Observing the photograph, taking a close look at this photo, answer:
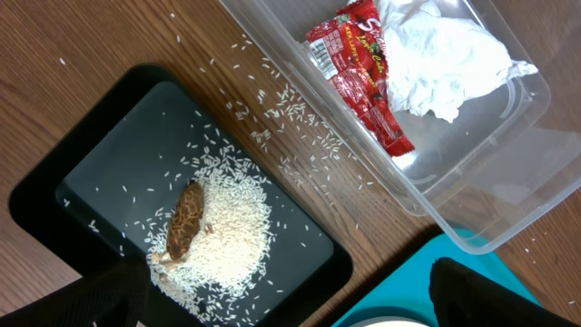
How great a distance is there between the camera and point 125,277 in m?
0.08

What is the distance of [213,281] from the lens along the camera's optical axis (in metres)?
0.31

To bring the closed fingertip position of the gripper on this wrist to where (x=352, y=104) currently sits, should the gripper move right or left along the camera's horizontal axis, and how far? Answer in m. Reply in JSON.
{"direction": "right", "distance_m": 0.055}

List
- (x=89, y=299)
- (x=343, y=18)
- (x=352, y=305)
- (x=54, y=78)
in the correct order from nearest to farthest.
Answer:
(x=89, y=299) < (x=343, y=18) < (x=54, y=78) < (x=352, y=305)

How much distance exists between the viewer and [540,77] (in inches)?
11.91

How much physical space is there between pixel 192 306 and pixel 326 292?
5.72 inches

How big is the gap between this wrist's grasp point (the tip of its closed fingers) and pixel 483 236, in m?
0.20

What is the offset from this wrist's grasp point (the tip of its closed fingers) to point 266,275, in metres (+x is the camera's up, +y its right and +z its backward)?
(-0.085, -0.026, -0.220)

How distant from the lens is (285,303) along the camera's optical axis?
323 millimetres

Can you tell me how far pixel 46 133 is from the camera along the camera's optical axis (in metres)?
0.28

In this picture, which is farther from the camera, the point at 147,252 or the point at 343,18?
the point at 147,252

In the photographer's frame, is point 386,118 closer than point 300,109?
Yes

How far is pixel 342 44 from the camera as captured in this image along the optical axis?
0.25m

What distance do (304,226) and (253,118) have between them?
0.404ft

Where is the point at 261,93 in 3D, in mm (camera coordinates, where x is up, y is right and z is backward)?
(69, -29, -286)

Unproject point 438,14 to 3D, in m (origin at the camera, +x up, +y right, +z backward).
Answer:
(0.118, 0.115, -0.229)

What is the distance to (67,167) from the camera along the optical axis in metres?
0.28

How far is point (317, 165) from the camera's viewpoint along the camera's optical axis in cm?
30.3

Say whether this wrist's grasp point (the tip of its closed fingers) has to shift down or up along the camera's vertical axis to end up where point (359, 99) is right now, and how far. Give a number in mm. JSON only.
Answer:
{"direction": "up", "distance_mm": 91}

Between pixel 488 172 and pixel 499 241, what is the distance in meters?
0.13

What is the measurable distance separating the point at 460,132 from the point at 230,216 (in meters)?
0.26

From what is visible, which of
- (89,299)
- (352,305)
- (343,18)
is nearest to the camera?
(89,299)

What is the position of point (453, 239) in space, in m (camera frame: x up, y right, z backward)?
(-0.055, 0.119, -0.214)

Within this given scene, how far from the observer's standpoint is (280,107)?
290 millimetres

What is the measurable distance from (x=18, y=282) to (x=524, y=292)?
0.54m

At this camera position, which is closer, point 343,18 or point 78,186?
point 343,18

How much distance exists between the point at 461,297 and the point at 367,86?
21.0 centimetres
